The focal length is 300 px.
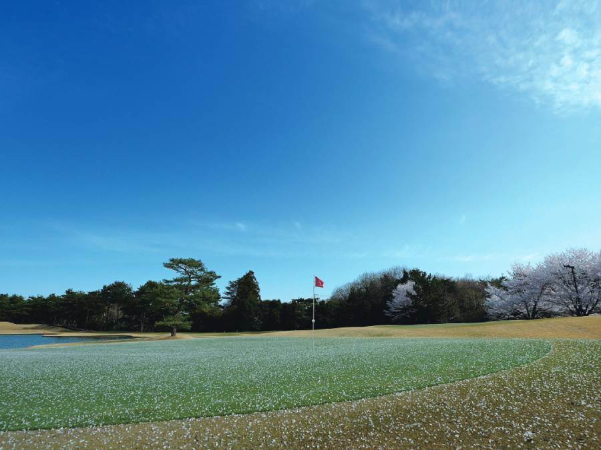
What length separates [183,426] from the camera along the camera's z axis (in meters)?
6.71

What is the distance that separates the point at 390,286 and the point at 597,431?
6217cm

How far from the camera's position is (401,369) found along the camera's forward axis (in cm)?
1133

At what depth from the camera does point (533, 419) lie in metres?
6.54

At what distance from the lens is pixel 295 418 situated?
22.8 ft

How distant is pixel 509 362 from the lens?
11312 mm

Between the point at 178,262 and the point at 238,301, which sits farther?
the point at 238,301

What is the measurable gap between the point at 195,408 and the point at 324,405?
3.26 metres

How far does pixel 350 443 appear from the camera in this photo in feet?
19.6

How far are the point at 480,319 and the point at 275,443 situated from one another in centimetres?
6233

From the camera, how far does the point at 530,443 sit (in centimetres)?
570

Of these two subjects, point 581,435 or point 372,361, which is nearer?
point 581,435

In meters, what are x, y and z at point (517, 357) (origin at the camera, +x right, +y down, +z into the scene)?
(8.84, 5.39, 12.44)

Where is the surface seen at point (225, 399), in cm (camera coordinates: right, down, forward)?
(-207, 481, 838)

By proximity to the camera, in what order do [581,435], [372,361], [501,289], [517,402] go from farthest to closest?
1. [501,289]
2. [372,361]
3. [517,402]
4. [581,435]

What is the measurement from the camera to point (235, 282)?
3137 inches

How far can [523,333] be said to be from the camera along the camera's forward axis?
2716 centimetres

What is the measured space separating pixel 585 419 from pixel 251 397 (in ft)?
25.2

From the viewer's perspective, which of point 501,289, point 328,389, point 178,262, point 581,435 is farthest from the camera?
point 501,289

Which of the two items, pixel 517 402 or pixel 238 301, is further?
pixel 238 301

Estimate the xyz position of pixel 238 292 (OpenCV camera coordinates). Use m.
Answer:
(-12.41, 13.55, 61.22)

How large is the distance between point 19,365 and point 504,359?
23.3 m

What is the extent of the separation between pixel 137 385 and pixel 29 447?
4534 mm
